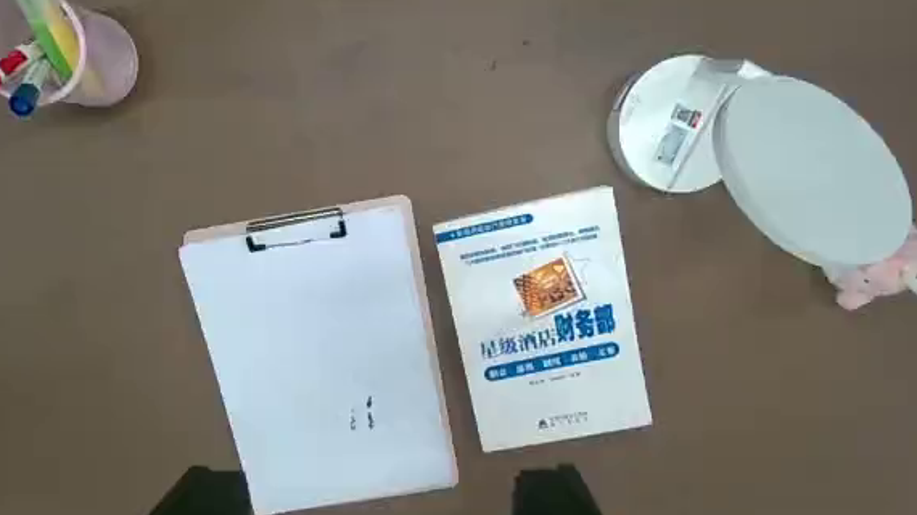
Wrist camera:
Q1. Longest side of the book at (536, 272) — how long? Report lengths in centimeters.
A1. 24.1

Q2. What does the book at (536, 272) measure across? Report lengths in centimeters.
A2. 16.7

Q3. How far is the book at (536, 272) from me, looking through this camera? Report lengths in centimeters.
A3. 58.8

